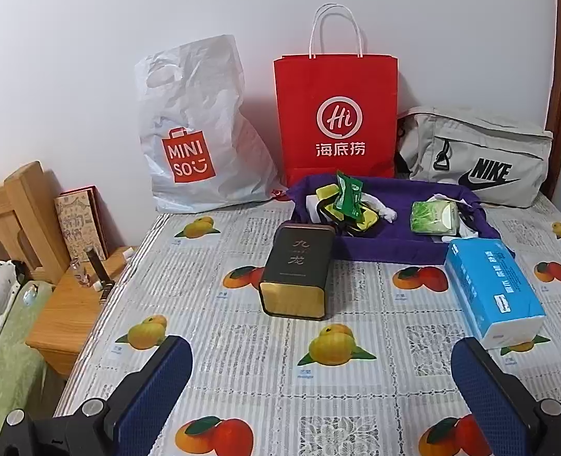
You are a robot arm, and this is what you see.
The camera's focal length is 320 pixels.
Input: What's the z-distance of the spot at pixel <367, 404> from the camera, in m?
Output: 0.282 m
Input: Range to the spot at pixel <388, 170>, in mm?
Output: 626 mm
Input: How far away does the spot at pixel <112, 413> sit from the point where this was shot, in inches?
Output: 2.6 in
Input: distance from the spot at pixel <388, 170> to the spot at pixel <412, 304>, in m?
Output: 0.328 m
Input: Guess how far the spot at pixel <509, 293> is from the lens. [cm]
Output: 30.3 cm
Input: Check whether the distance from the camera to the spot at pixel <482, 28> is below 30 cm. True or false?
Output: false
